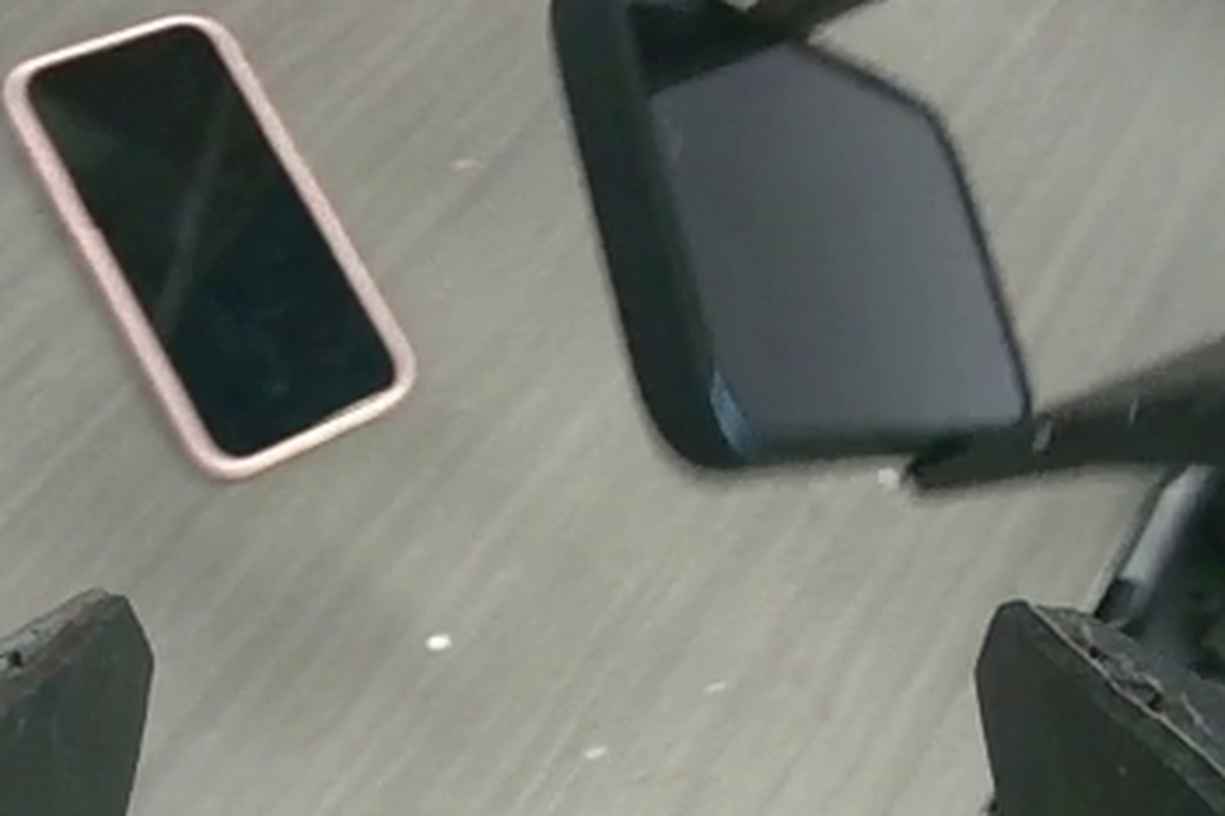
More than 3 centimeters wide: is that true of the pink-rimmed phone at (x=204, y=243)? yes
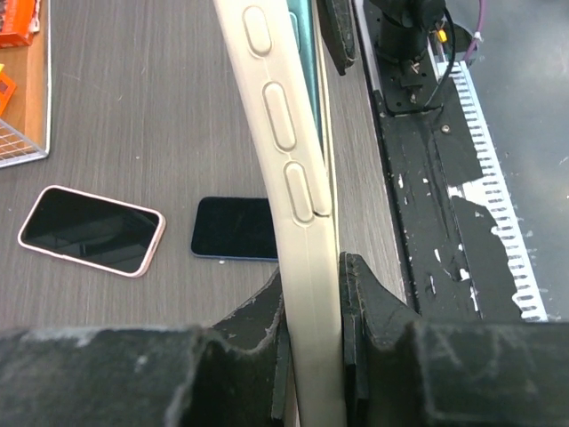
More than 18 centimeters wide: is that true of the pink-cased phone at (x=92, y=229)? no
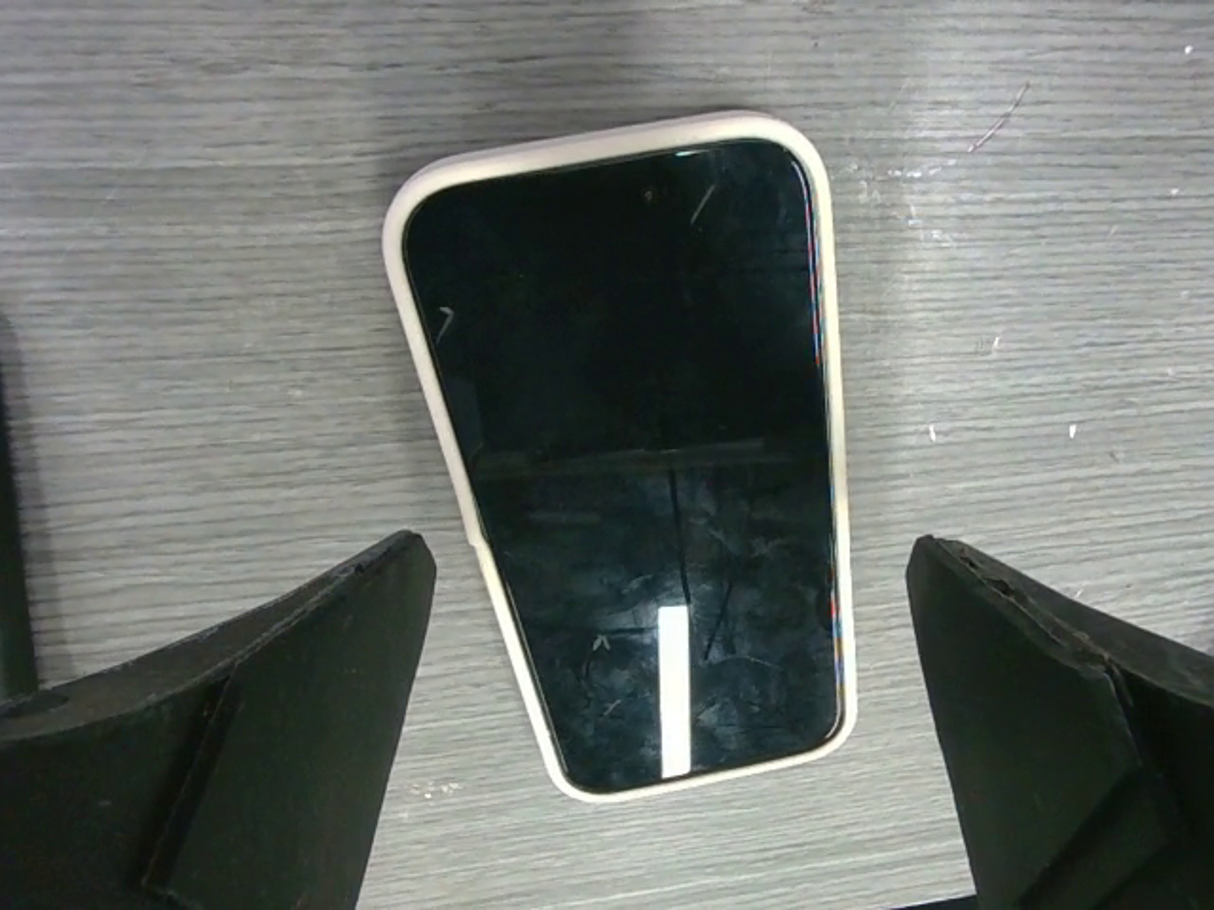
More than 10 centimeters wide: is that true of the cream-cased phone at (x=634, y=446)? no
